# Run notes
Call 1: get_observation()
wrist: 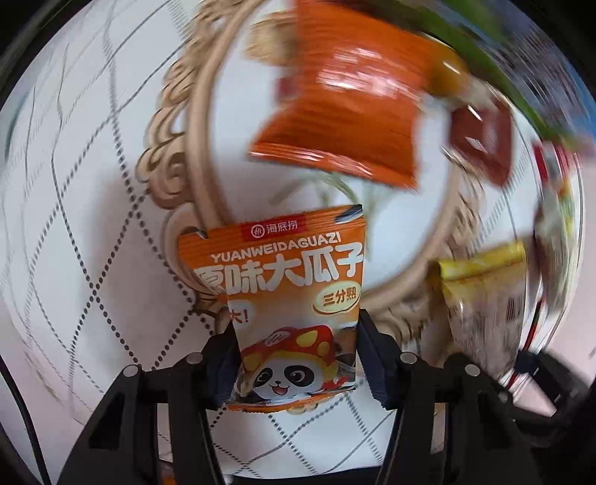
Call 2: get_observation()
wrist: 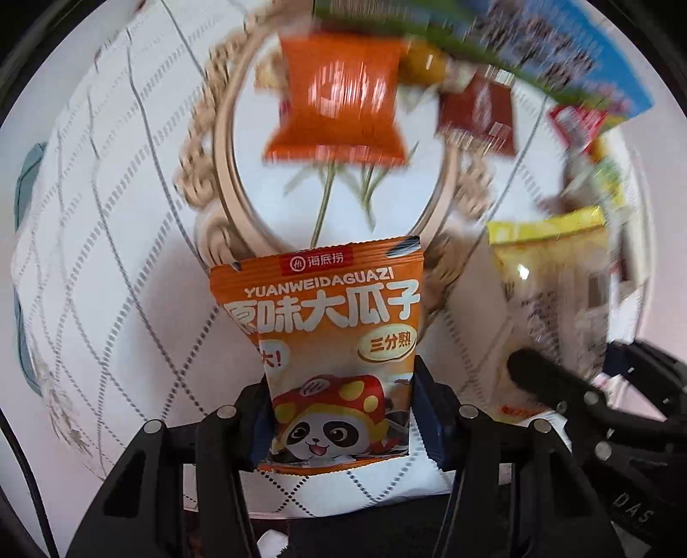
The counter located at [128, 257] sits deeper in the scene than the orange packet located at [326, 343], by 4cm.
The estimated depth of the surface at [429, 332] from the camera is 14cm.
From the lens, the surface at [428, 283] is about 14cm away.
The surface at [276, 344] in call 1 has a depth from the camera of 9cm.
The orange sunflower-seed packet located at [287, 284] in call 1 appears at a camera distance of 9cm.
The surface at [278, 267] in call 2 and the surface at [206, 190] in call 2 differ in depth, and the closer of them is the surface at [278, 267] in call 2.
